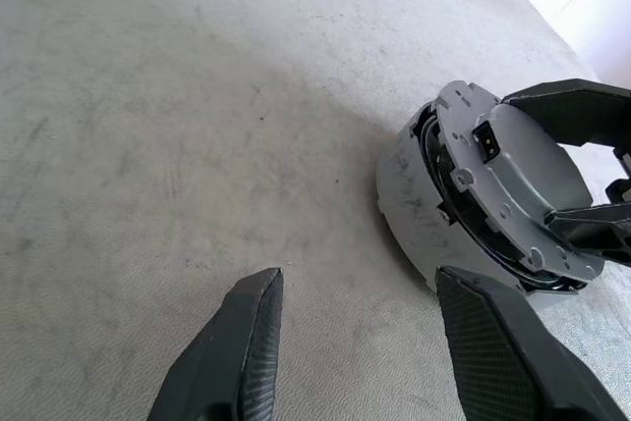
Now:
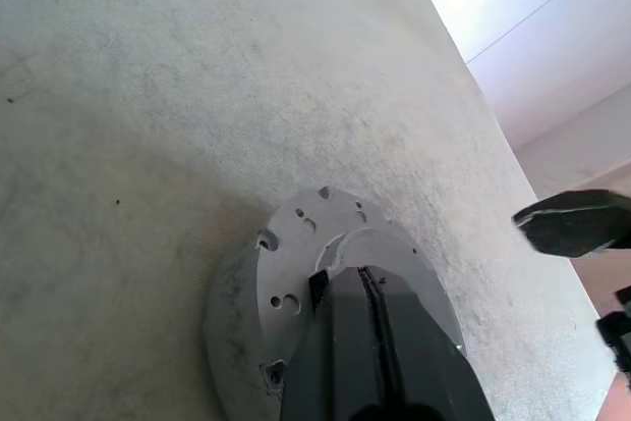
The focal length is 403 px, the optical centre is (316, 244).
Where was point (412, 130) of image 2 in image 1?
hidden
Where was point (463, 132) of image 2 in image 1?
hidden
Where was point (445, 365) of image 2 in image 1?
on the gripper
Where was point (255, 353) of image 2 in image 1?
moved
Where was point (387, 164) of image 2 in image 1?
hidden
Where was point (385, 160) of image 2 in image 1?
hidden
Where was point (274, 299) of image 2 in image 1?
on the gripper
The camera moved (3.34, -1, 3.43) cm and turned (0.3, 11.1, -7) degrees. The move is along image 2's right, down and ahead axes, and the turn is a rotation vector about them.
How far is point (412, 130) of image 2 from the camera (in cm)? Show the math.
Same point in image 1: hidden, so can't triangulate
Estimated depth ≈ 26.6 cm
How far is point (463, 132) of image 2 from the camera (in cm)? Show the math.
Same point in image 1: hidden, so can't triangulate
Estimated depth ≈ 35.2 cm
